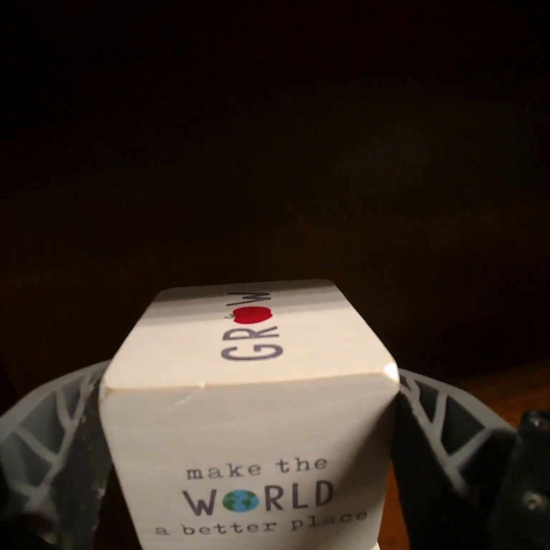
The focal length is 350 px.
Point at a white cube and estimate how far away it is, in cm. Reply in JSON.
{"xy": [245, 425], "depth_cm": 8.2}
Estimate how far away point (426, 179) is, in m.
0.32
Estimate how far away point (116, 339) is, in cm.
34.7
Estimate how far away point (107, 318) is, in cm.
34.0
